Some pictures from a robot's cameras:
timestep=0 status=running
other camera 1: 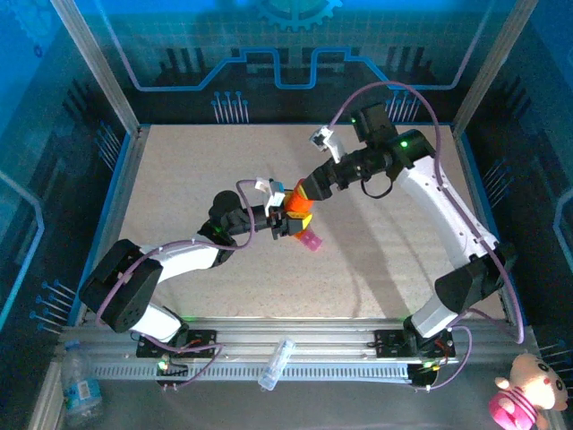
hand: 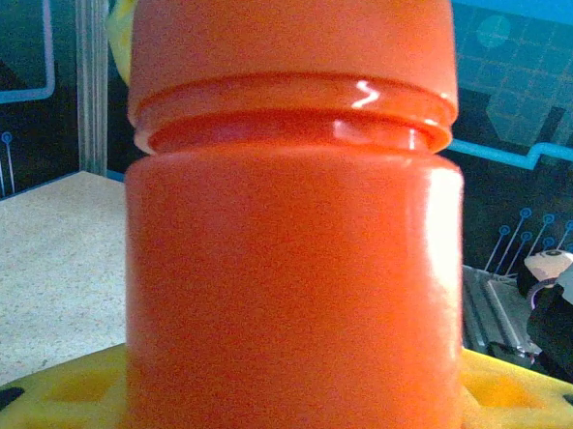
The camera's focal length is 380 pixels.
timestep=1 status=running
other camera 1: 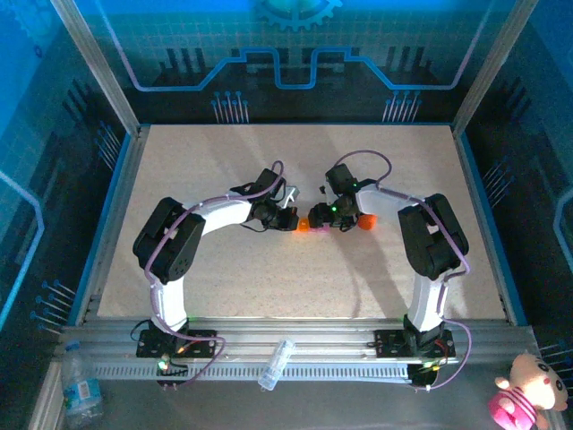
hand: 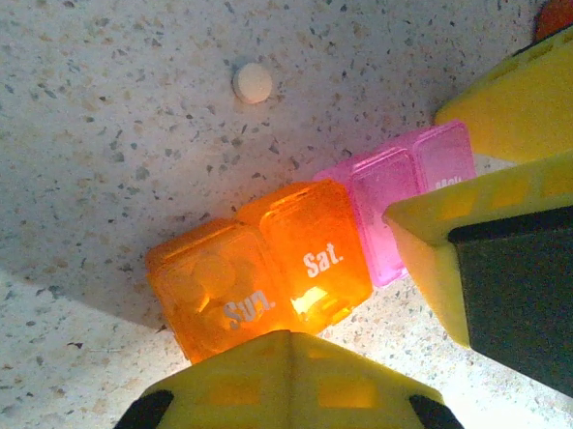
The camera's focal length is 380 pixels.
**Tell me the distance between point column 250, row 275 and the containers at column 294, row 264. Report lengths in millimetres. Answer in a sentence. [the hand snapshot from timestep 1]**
Measured in 3D, the distance from point column 250, row 275 to the containers at column 294, row 264 is 14 mm.

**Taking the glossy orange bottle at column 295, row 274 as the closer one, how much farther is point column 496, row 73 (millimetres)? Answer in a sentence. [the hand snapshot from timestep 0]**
With the glossy orange bottle at column 295, row 274 set to zero depth, point column 496, row 73 sits at 520 mm.

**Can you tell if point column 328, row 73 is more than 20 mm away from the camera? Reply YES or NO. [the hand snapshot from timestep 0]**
YES

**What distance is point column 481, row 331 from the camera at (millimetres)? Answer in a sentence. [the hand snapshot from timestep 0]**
Point column 481, row 331 appears at a camera distance of 515 mm.

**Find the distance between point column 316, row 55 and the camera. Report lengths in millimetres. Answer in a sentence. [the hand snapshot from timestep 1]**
The photo places point column 316, row 55 at a depth of 125 mm.

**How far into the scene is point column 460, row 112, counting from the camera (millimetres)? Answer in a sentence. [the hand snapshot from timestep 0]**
The estimated depth of point column 460, row 112 from the camera is 595 mm.

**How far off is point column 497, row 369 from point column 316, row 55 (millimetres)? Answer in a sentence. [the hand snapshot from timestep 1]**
A straight line from point column 316, row 55 to point column 497, row 369 would be 181 mm long.

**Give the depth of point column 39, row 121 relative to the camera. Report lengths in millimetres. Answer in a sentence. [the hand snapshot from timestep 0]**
The estimated depth of point column 39, row 121 from the camera is 635 mm.

